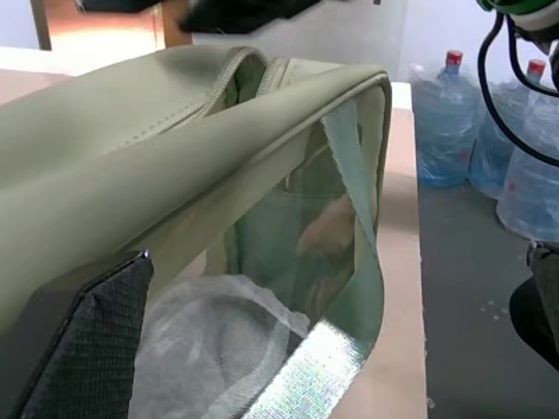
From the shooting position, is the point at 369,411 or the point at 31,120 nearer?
the point at 31,120

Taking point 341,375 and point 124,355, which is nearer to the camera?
point 124,355

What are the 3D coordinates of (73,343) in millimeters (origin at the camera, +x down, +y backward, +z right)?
(17, -67, -26)

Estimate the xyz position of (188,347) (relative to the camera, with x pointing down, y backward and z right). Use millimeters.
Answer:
(56, -219, -37)

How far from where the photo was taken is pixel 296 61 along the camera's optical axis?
0.215 metres

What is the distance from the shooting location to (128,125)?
0.584ft

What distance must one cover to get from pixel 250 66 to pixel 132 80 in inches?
1.82

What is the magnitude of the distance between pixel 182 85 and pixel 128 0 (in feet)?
0.270

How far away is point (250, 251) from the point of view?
26.4 centimetres

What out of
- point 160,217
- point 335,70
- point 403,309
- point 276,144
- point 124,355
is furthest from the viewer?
point 403,309

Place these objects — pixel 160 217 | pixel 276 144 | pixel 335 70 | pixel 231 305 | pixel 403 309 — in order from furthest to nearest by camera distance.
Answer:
pixel 403 309 > pixel 231 305 > pixel 335 70 > pixel 276 144 > pixel 160 217

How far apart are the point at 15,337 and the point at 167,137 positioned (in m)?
0.074

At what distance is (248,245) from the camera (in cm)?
26.3

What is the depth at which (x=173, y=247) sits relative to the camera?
0.131 meters

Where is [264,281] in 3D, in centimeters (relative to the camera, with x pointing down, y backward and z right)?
(3.6, -26.9, -0.7)

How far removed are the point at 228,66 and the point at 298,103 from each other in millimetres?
54

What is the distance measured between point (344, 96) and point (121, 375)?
13.3 cm

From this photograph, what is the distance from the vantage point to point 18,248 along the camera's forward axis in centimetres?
10.0

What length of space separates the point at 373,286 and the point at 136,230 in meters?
0.126

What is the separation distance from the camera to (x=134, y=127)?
0.178 metres

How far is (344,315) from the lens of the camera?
21.5cm

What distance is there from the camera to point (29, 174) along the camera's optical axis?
0.495 ft

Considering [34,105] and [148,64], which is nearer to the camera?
[34,105]
